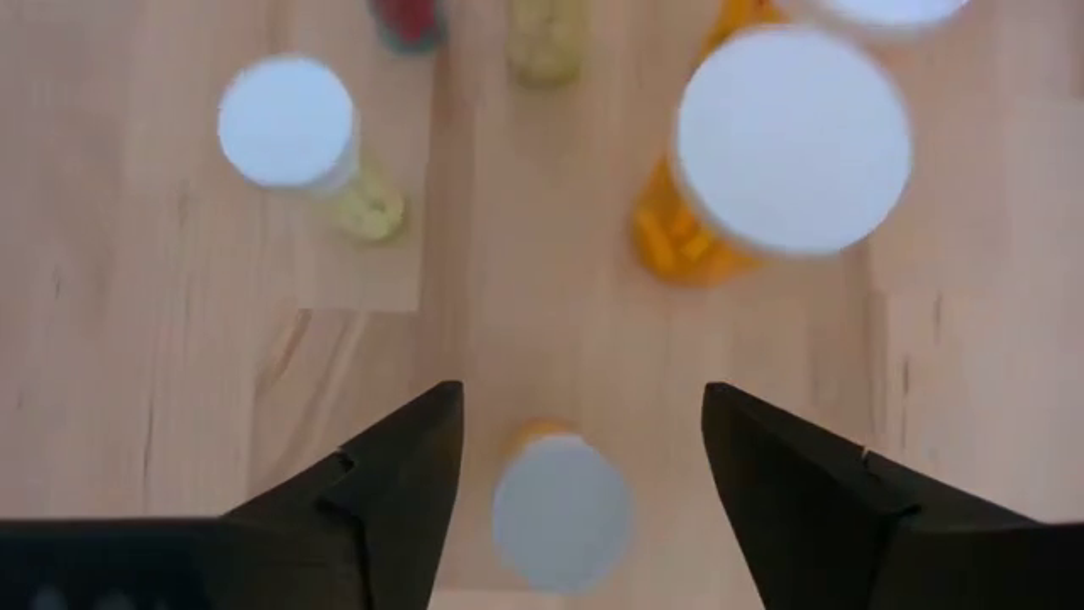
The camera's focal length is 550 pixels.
(1) If the small orange bottle at <563, 512>'s image x-coordinate (increasing rightward) were mistakenly reported using the wide capped bottle at <793, 138>'s, would the value be too small or too large?
Solution: Too large
(2) A tight bounding box around the wide capped bottle at <793, 138> must grow to also include the small orange bottle at <563, 512>. Which side edge has to be pushed outward, the left or right one?
Solution: Left
